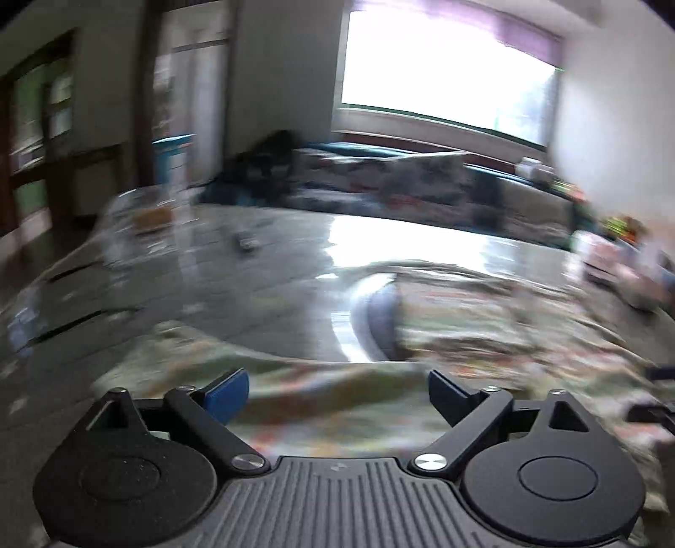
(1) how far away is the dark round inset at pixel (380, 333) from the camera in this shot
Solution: 1.0 feet.
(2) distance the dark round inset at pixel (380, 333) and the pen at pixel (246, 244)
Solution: 0.8 feet.
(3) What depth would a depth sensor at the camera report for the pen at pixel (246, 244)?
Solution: 1.5 feet.
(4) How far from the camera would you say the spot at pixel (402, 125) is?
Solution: 7.8 feet.
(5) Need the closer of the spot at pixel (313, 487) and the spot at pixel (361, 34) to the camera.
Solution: The spot at pixel (313, 487).
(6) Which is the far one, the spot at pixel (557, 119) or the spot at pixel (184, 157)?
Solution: The spot at pixel (184, 157).
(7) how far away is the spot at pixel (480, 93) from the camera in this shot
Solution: 7.4 feet.
